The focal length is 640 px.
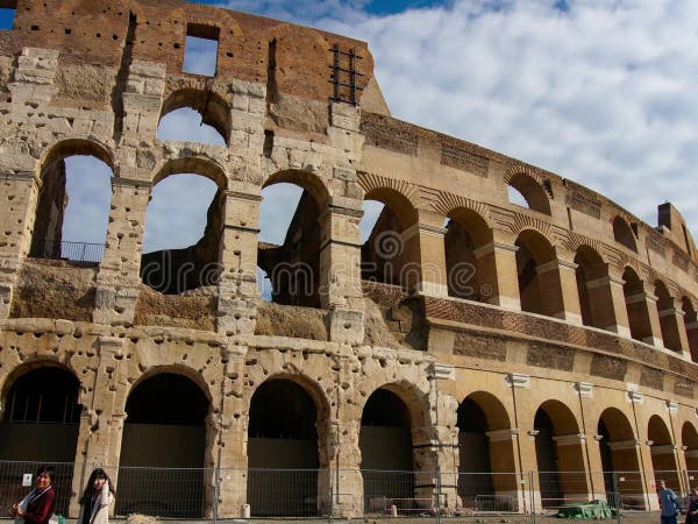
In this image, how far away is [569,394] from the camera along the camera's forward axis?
15861 millimetres

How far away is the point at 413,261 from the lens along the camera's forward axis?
584 inches

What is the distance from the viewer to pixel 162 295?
477 inches

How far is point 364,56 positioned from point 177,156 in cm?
584

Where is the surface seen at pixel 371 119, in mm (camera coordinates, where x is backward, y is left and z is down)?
(-15462, -543, -3452)

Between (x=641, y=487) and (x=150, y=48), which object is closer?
(x=150, y=48)

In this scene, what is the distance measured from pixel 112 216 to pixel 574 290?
11767 mm

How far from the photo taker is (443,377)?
45.6 ft

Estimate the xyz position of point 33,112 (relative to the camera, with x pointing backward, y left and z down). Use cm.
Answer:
(-1274, 647, -307)

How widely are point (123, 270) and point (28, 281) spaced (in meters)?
1.71

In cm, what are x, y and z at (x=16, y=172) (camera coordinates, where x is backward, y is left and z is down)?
(-1221, 654, -175)

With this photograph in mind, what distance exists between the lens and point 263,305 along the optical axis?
12.6 meters

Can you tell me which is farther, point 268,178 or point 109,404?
point 268,178

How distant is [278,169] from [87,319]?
5091mm

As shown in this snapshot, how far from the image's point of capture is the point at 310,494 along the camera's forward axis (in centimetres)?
1334

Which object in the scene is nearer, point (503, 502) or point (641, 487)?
point (503, 502)

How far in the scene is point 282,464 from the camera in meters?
13.5

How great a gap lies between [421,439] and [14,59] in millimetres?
11787

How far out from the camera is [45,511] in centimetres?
504

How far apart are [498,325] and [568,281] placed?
11.0 ft

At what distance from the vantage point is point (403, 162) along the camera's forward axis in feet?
50.8

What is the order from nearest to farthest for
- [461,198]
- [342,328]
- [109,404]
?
[109,404], [342,328], [461,198]

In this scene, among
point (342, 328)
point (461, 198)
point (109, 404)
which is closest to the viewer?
point (109, 404)
